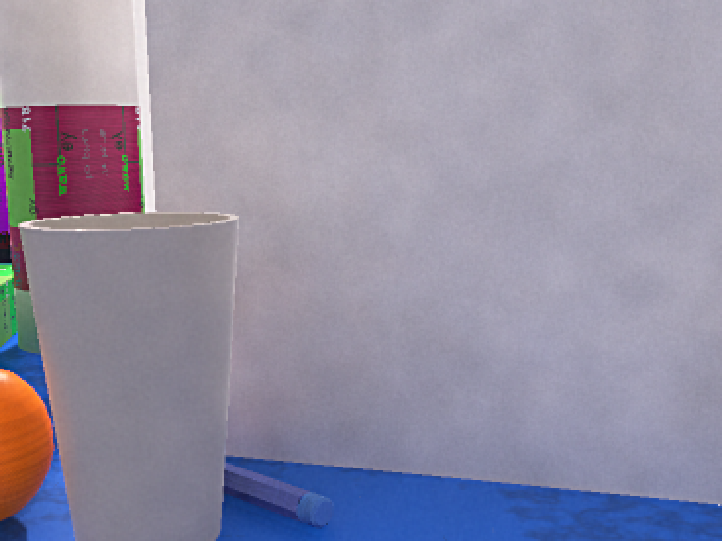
Work out how far the pencil at pixel [277, 496] is from the camera's viewpoint. In inches, please. Digits only.
Answer:
12.7
Work out how far the cup at pixel [138, 373] is from the camera's viewpoint. In inches, please. Digits only.
Answer:
10.8
Work out how far the spot at pixel [285, 85] is from the camera's viewpoint. In inches, please. Digits only.
Answer:
14.1
Work out how far the spot at pixel [411, 322] is from the camera's viewpoint. In inches, please. Digits only.
Answer:
14.1
Work out how far the bottle at pixel [63, 67] is from the camera's viewpoint. In inches, please. Digits only.
Answer:
22.0
Work out how far the spot at pixel [205, 144] is from the camera's viewpoint. In inches, please. Digits only.
Answer:
14.7
Need depth of the spot at pixel [473, 259] from the camera. In inches, please. Digits only.
Answer:
13.7
